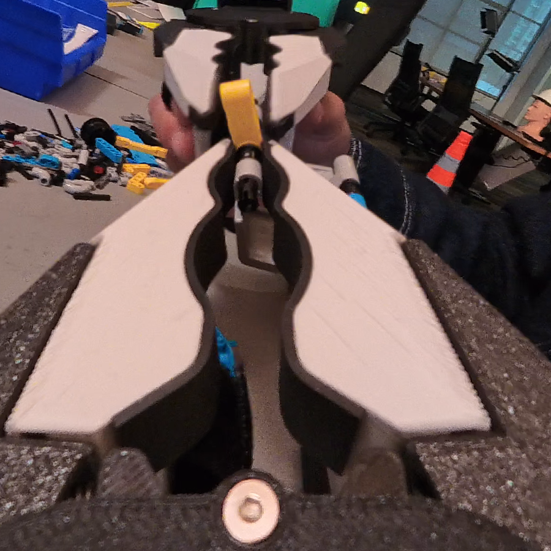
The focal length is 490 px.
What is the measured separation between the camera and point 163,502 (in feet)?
0.186

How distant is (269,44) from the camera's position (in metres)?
0.205

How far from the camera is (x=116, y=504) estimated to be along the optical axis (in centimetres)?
5.6

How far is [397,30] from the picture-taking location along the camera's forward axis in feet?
3.202

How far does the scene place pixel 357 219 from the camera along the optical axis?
0.101 metres

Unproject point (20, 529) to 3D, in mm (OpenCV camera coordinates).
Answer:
(-26, 25, 54)

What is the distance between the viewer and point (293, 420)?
0.082 m

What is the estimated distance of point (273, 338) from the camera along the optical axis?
0.354m

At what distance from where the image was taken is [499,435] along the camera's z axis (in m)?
0.068

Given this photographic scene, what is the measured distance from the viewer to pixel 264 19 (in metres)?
0.234
